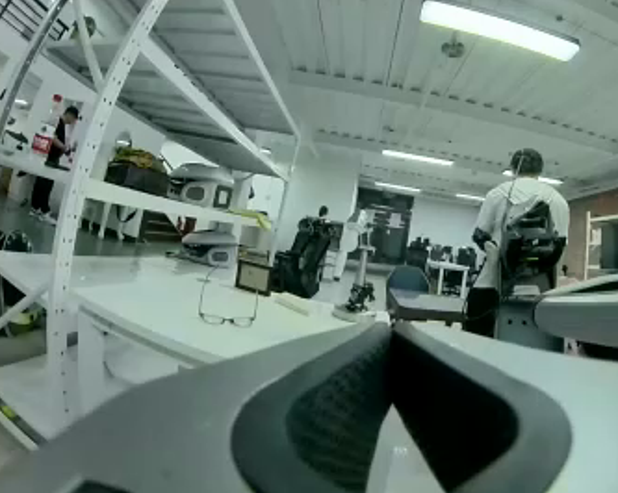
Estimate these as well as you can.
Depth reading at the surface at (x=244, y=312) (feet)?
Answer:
about 2.8 ft
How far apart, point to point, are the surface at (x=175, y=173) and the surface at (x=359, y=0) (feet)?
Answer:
about 6.3 ft
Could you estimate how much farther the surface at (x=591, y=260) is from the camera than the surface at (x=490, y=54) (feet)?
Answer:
about 4.6 ft
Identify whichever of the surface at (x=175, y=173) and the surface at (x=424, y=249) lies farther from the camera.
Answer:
the surface at (x=424, y=249)
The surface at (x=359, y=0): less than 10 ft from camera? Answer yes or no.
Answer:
yes
